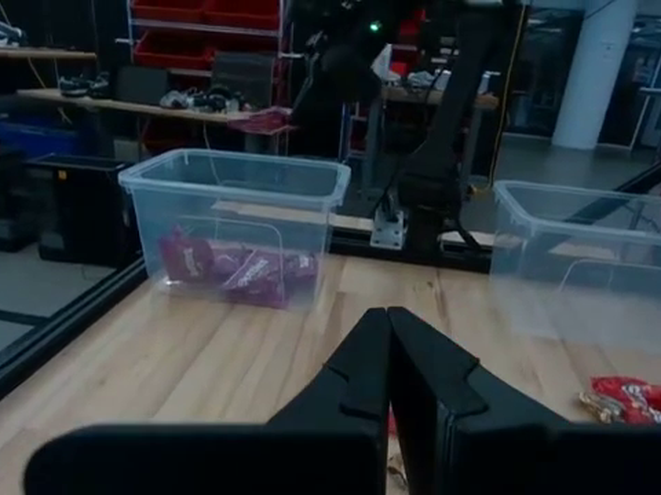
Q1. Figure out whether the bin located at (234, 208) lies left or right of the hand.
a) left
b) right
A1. a) left

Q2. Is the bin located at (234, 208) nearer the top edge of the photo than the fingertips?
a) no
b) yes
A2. b) yes

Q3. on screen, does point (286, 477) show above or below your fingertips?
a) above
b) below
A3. b) below

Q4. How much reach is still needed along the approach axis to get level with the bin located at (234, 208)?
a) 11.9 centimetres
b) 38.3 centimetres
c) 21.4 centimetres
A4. b) 38.3 centimetres

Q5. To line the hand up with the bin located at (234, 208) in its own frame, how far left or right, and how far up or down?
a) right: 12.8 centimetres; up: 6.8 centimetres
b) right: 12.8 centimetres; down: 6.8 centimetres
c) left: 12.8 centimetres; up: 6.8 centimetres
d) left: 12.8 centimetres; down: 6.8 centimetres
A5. d) left: 12.8 centimetres; down: 6.8 centimetres

